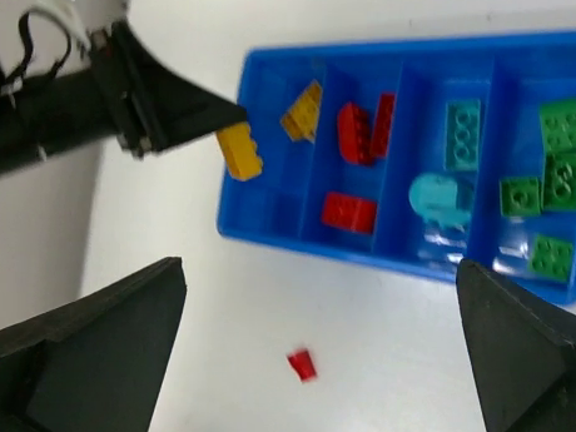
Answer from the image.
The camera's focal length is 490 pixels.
- So that the arms' paths don't cross, which object should the left-hand arm in the image handle, the yellow lego at pixel (x=244, y=164) or the red lego at pixel (x=344, y=212)?
- The yellow lego
- Would moving the red lego at pixel (x=344, y=212) rightward in the camera view bring it horizontally closer to the yellow lego at pixel (x=244, y=164)?
- No
